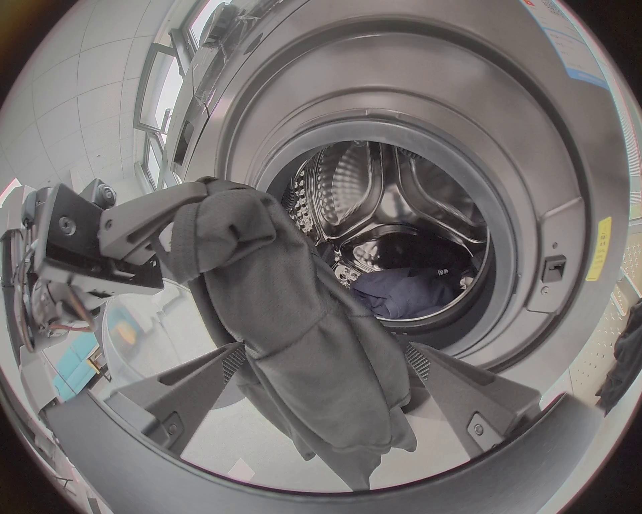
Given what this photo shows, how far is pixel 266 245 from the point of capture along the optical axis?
93mm

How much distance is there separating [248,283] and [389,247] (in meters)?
0.450

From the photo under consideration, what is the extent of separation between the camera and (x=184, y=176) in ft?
0.846

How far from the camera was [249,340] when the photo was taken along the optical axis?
91mm

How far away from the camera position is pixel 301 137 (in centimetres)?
12.5

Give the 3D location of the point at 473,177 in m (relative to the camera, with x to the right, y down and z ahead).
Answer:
(0.094, -0.049, 0.081)

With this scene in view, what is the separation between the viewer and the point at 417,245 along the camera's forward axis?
0.422 m

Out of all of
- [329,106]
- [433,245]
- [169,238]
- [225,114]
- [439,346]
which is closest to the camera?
[169,238]

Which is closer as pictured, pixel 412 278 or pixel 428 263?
pixel 412 278

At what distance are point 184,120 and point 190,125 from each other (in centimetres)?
1.2

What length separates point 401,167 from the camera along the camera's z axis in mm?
329

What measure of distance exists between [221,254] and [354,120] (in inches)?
4.70

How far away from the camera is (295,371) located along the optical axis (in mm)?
90

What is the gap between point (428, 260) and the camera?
41.5 cm

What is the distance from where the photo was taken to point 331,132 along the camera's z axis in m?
0.111

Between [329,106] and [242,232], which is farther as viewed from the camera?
[329,106]

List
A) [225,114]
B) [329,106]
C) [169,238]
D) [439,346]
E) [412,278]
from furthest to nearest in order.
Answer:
[412,278] → [439,346] → [225,114] → [329,106] → [169,238]

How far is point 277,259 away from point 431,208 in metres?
0.379

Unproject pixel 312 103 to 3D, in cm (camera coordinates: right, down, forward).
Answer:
(-0.7, -12.2, 11.0)

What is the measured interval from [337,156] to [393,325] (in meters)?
0.417

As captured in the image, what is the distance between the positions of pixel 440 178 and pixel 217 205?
0.407 meters

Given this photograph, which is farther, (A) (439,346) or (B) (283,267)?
(A) (439,346)

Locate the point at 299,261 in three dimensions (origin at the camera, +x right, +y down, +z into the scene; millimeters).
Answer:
(-12, 3, 97)
